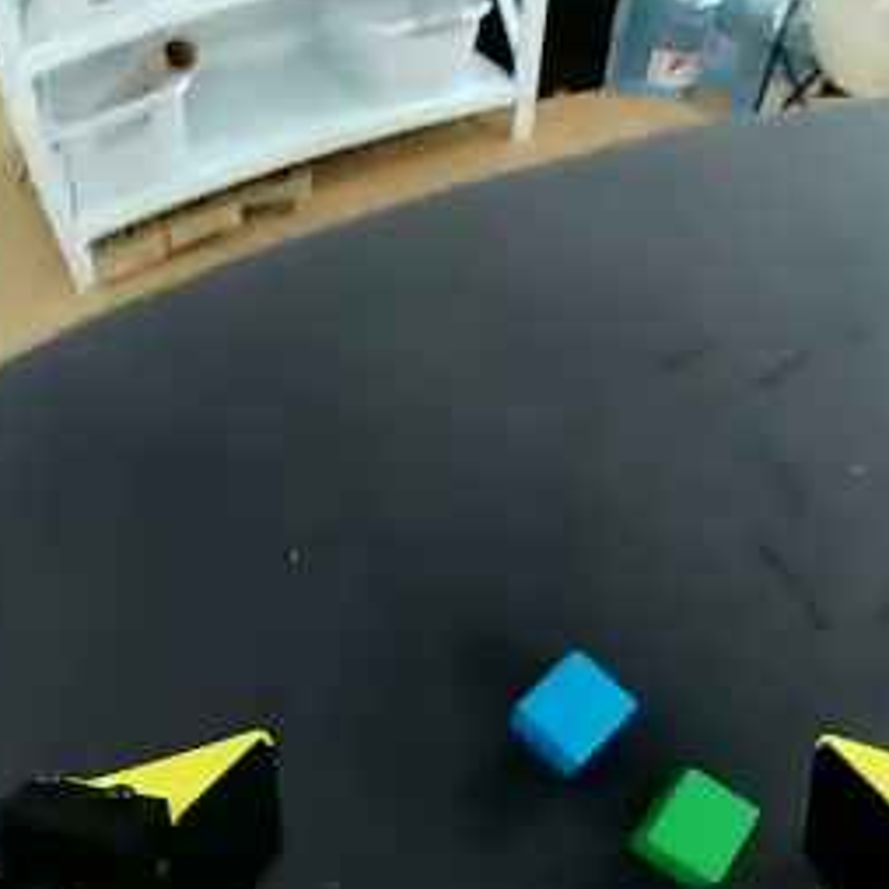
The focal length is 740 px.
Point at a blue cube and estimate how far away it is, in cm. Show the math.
Pixel: (572, 708)
Endpoints: (533, 750), (607, 676)
Apparent size = sqrt((607 - 533)^2 + (750 - 676)^2) = 105 px
True size ≈ 3.6 cm
Depth = focal length * true size / apparent size = 740 * 3.6 / 105 = 25.4 cm
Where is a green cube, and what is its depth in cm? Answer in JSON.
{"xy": [698, 827], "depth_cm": 22.1}
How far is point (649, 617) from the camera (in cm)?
29.3
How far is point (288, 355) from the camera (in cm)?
34.8
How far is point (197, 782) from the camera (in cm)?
8.4
